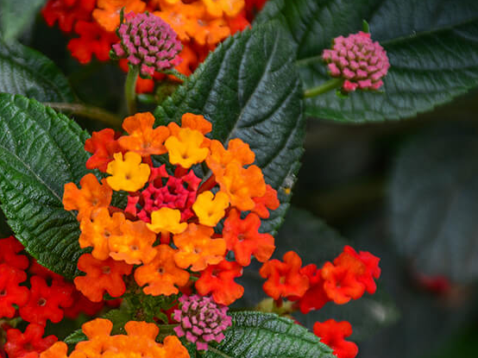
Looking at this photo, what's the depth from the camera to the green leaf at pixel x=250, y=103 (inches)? 8.4 inches.
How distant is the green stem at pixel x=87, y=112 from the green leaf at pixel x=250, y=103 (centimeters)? 3.4 centimeters.
